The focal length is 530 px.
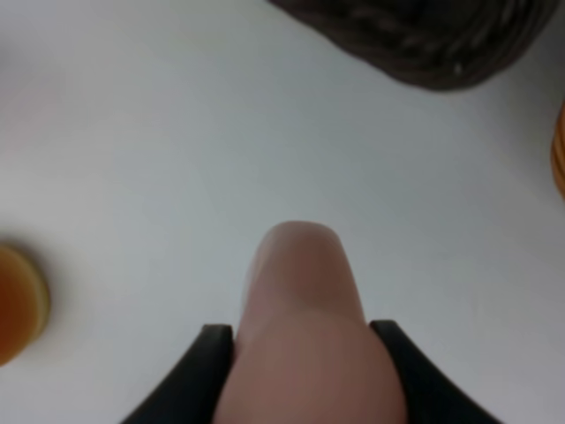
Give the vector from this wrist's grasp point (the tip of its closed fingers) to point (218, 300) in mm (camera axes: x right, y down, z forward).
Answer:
(-38, 15, 165)

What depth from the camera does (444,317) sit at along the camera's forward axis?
276 millimetres

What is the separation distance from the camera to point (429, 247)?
27.3 cm

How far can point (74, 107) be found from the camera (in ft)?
0.914

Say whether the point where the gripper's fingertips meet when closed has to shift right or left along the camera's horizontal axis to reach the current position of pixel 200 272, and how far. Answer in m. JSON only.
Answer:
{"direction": "left", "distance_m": 0.048}

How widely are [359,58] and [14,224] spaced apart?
0.657 ft

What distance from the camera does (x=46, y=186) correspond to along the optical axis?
0.284 m

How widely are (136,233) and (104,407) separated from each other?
0.325 feet

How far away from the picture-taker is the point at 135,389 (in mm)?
293

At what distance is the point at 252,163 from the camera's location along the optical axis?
0.275 metres

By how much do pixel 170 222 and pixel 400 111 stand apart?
0.131 metres

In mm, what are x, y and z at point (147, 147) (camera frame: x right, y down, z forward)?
(-70, -35, 278)

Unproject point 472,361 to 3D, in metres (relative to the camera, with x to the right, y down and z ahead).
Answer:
(0.099, 0.075, 0.277)

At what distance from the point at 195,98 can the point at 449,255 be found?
0.501ft

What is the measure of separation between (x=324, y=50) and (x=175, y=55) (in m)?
0.075

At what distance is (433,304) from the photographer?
0.905 feet

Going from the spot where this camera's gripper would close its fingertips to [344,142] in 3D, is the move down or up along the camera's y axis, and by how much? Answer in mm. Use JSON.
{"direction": "up", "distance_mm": 68}

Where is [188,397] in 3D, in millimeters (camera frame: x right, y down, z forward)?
(-15, 30, 87)

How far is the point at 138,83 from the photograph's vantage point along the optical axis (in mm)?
274

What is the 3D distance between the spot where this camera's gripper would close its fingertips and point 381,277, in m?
0.164

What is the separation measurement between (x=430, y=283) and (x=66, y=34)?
22.5 cm

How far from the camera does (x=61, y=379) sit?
29.6cm
